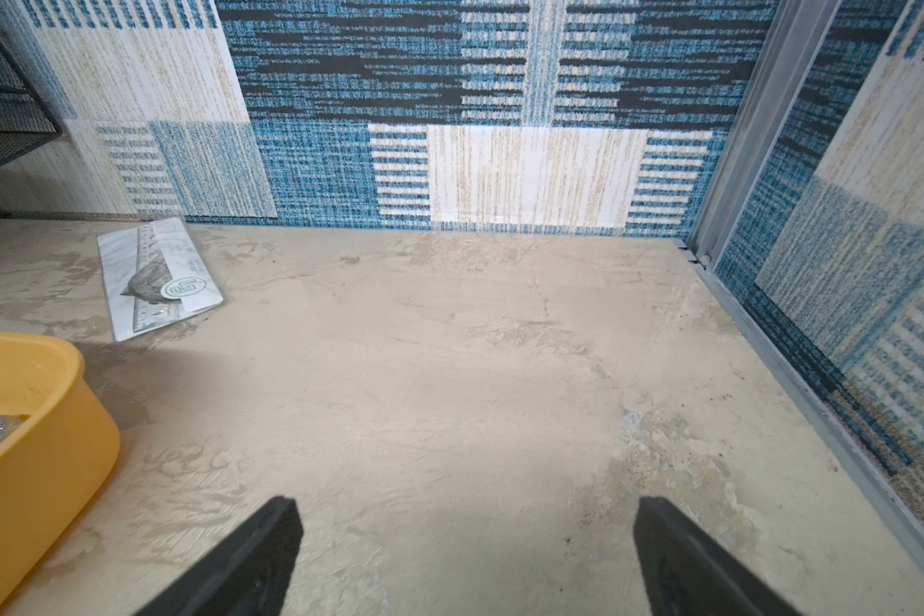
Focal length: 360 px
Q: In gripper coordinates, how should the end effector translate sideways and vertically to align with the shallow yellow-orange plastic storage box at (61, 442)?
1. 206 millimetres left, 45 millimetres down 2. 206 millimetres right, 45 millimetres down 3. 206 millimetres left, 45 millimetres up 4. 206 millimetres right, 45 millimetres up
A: 1
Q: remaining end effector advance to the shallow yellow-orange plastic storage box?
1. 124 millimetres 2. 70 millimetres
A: 2
